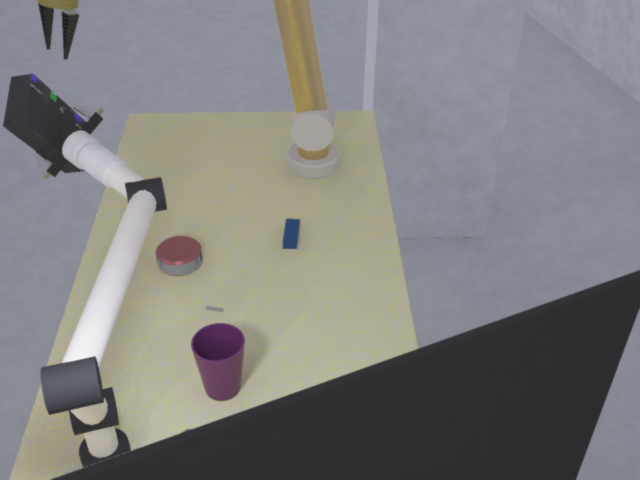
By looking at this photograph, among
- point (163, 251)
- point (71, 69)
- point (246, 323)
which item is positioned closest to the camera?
point (246, 323)

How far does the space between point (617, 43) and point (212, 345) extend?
11.162ft

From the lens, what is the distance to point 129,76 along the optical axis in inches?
156.38

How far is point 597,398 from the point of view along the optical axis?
0.76 m

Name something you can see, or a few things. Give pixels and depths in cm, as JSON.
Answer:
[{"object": "box", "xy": [40, 118], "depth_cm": 122.4}, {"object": "cup", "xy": [219, 347], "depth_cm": 117.8}]

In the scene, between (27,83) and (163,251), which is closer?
(27,83)

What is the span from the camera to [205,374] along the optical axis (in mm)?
1125

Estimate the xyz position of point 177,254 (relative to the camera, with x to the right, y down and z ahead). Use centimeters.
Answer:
(-26.3, 2.7, 139.0)

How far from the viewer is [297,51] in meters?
1.49

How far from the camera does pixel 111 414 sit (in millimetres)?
994

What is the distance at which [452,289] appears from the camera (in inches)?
105.57

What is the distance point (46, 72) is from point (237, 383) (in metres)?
3.33

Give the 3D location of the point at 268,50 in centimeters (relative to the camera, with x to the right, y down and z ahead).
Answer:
(-28.9, -106.4, 423.5)

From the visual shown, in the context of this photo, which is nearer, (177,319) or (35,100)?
(35,100)

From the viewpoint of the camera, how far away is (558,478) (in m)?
0.84

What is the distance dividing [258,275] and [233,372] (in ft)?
0.99

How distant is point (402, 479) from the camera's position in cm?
68.7

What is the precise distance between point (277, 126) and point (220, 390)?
0.85 meters
